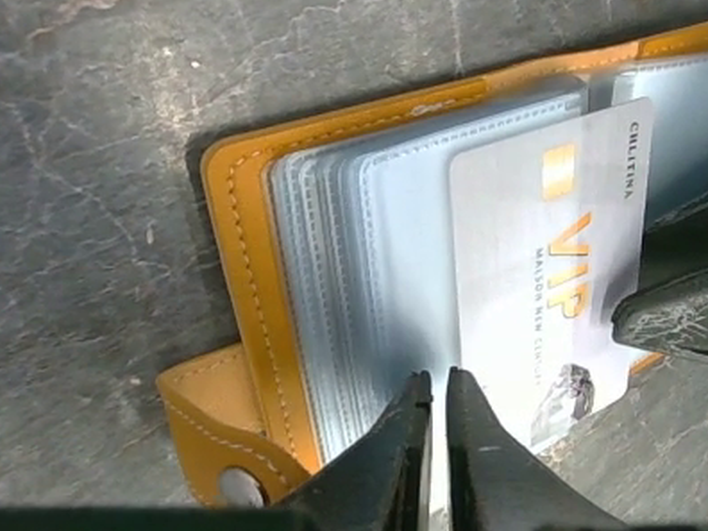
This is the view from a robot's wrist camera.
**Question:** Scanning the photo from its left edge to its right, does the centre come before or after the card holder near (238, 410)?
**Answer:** after

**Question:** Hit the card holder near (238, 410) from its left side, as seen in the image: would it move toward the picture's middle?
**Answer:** yes

